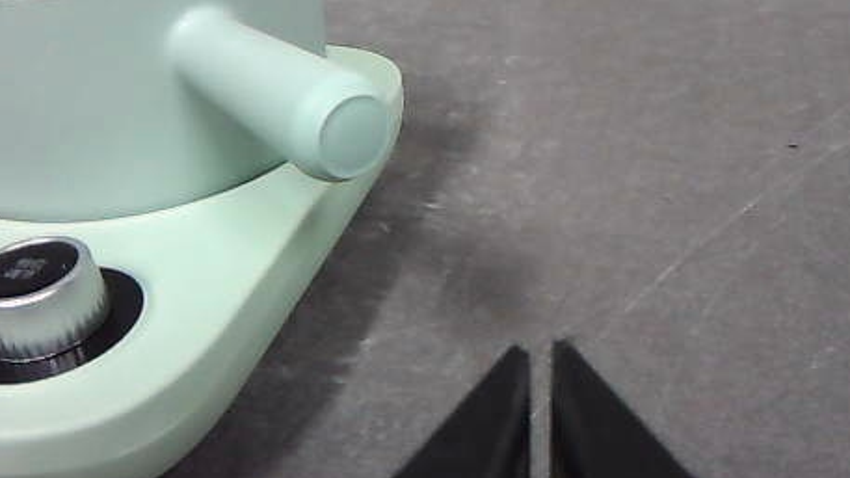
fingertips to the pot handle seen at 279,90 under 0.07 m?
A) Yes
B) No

B

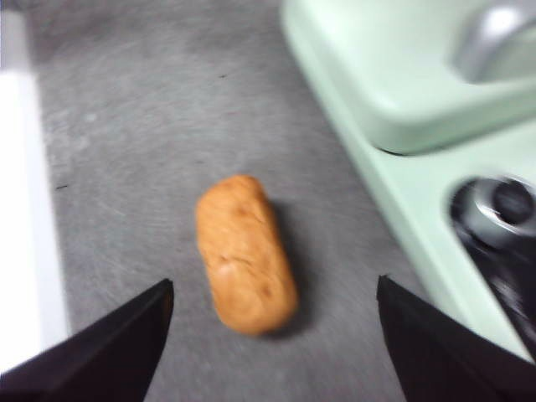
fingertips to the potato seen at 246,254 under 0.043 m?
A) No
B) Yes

A

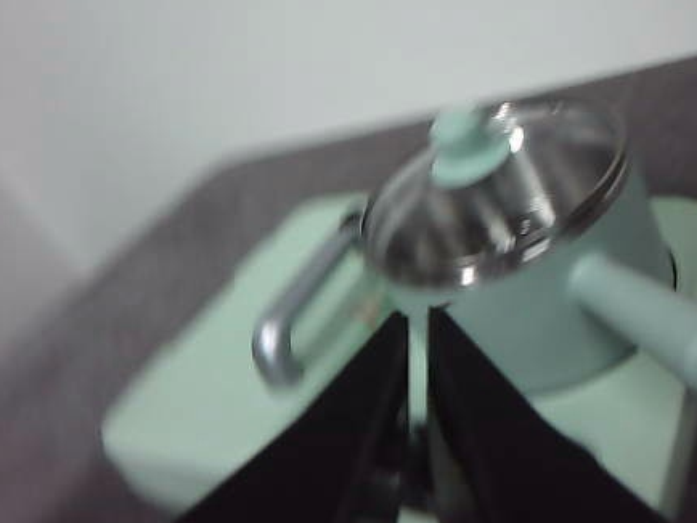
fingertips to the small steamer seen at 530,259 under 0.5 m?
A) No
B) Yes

B

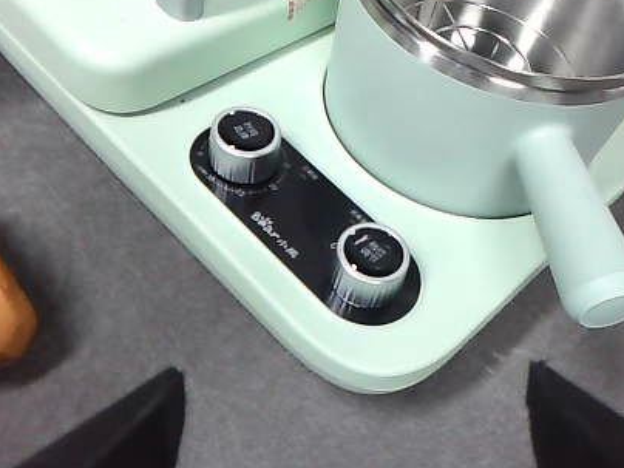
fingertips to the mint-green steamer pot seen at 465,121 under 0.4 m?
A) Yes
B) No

A

